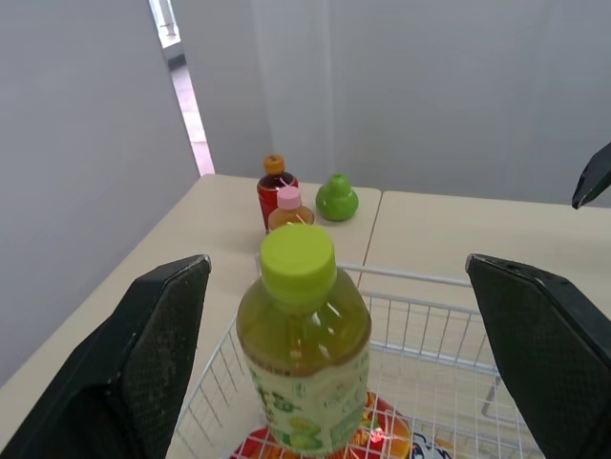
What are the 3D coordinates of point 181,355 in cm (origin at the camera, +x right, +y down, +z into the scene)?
(-2.6, 2.6, 7.8)

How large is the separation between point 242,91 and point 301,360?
2.539 ft

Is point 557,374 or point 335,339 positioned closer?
point 557,374

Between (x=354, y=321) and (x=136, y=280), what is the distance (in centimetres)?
9.5

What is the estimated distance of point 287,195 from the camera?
0.47m

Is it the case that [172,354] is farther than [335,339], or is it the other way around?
[335,339]

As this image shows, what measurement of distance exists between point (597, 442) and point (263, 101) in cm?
82.7

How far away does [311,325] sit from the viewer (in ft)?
0.47

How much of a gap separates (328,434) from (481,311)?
0.363ft

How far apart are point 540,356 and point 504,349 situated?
1.3cm

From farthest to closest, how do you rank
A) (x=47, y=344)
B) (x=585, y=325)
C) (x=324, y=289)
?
(x=47, y=344) → (x=324, y=289) → (x=585, y=325)

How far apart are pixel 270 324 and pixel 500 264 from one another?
0.287ft

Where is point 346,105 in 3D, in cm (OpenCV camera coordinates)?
(9.4, -31.6, 95.2)

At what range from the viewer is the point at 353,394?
0.16m

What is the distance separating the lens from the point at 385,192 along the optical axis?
0.69 m

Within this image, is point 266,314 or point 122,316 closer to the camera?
point 122,316

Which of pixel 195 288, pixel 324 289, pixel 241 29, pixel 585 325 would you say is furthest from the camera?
pixel 241 29

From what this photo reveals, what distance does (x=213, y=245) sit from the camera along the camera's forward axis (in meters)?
0.65

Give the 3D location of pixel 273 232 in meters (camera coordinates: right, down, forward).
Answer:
(-0.013, 0.001, 0.142)

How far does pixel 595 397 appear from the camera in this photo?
2.38 inches

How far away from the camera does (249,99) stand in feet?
2.70

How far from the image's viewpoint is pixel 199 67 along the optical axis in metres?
0.81

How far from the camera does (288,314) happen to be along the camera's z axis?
0.14 m
